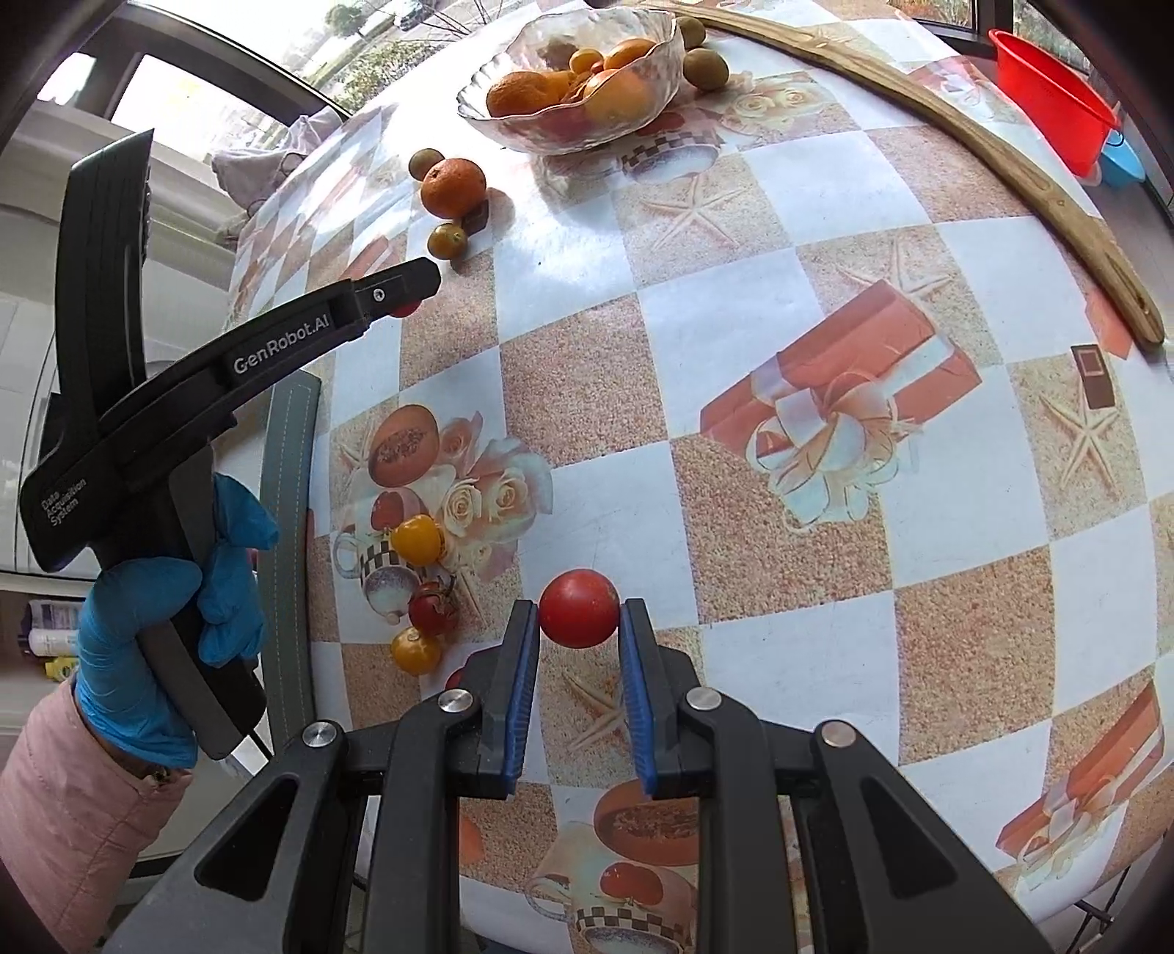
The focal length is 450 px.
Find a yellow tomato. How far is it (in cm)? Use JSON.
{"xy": [417, 538], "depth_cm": 18.1}
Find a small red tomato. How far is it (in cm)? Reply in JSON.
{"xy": [580, 604], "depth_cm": 11.6}
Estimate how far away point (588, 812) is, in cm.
14.8
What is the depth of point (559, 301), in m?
0.181
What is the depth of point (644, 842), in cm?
13.6
